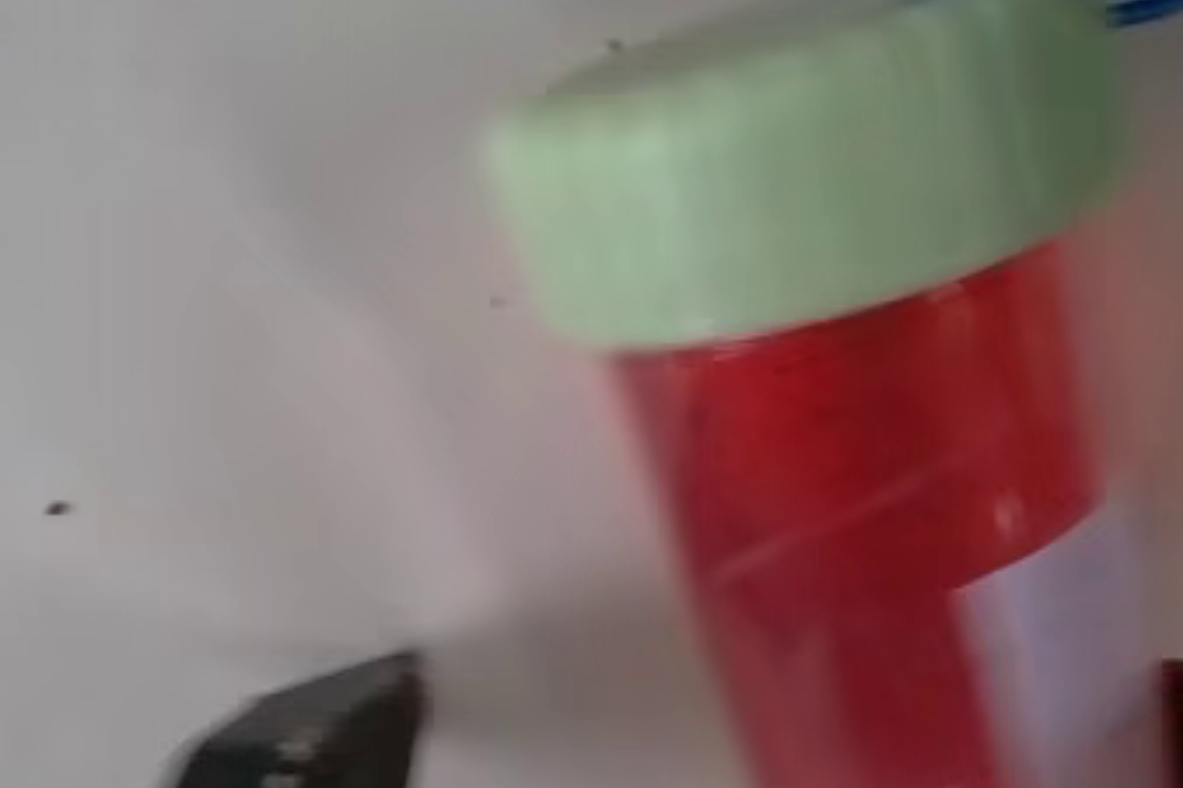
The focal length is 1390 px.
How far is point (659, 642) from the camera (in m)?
0.10
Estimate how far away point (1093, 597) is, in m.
0.08
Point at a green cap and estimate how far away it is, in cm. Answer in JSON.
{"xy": [862, 141], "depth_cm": 6.7}
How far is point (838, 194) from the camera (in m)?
0.07
